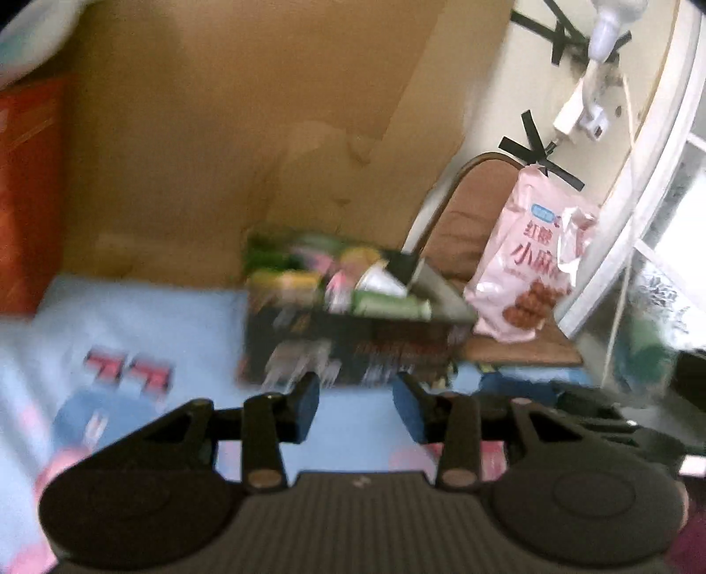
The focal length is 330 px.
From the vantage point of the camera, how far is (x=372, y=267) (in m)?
0.346

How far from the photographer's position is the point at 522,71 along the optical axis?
29.5cm

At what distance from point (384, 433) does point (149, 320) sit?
22.3 centimetres

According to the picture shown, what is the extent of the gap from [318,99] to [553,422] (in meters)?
0.299

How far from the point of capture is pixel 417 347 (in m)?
0.267

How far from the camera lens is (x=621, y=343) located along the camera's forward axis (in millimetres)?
514

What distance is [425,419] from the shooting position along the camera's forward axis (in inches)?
3.79

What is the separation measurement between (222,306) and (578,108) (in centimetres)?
49.4

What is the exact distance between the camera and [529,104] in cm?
33.0

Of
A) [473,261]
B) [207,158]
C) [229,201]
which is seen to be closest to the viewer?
[207,158]

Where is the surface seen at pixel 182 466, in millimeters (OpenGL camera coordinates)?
(-39, -36, -58)

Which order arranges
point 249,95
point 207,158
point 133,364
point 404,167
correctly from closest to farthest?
point 133,364, point 249,95, point 207,158, point 404,167

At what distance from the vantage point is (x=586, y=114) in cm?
28.5

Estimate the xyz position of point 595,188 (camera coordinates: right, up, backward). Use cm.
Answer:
(43.6, 21.4, -47.1)

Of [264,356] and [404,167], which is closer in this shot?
[264,356]

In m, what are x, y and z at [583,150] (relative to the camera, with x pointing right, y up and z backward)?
(0.363, 0.250, -0.404)

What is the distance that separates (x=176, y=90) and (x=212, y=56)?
0.142 ft

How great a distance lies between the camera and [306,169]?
0.306 meters

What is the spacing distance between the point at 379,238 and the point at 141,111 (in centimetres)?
30.8

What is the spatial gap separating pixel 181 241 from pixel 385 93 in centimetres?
25.3

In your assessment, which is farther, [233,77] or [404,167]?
[404,167]

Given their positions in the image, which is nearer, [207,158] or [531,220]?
[207,158]

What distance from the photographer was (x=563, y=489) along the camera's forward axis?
0.160 ft
